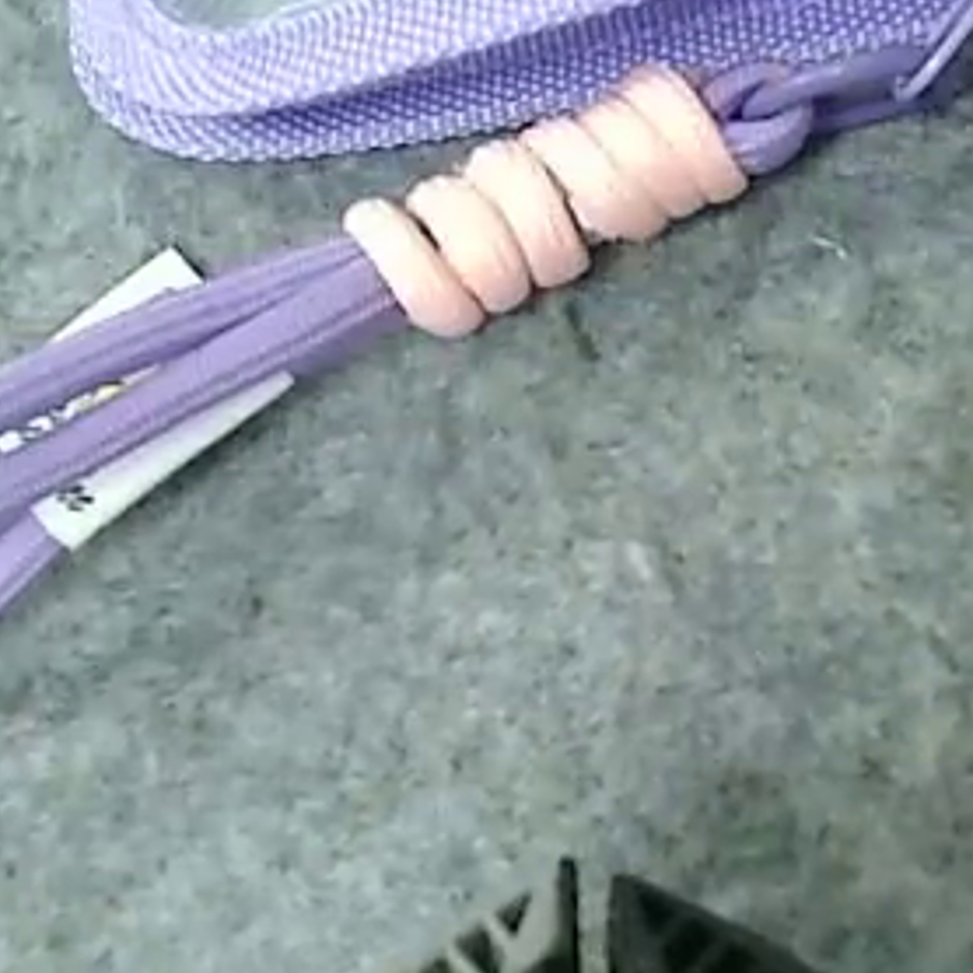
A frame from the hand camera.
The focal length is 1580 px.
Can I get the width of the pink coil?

1.5cm.

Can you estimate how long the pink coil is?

3.8cm.

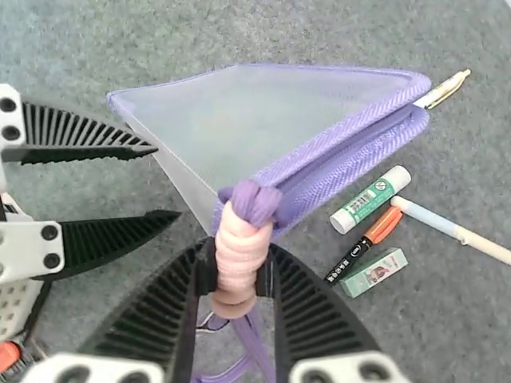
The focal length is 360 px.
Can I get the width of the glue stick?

2.0cm.

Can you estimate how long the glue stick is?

8.6cm.

